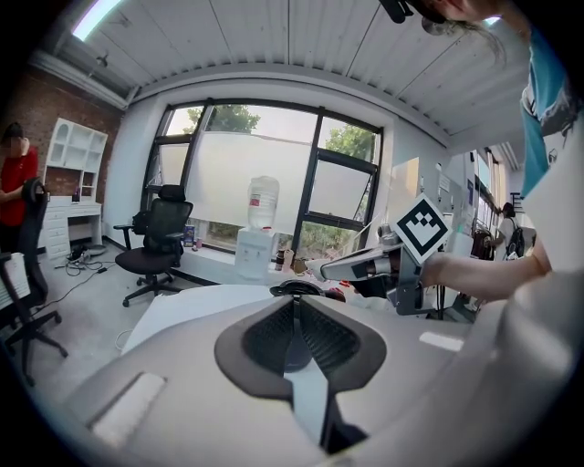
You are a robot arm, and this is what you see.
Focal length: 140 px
In the comparison between the point at 299,112 and the point at 172,202, the closer to the camera is the point at 172,202.
The point at 245,181 appears at a camera distance of 1.63 m.
The difference in camera distance, the point at 205,215 minus the point at 328,266, is 1.48 m.
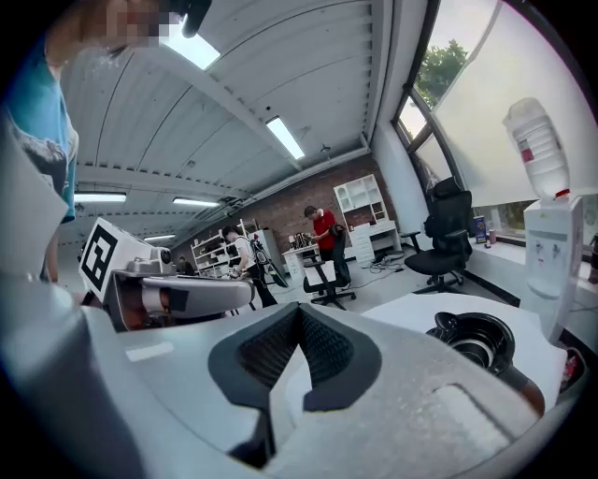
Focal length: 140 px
In the comparison between the point at 306,211 and the point at 353,237, the closer to the camera is the point at 306,211.
The point at 263,196 appears at a camera distance of 4.05 m.
The difference in camera distance, the point at 201,179 minus the point at 417,215, is 0.55 m.
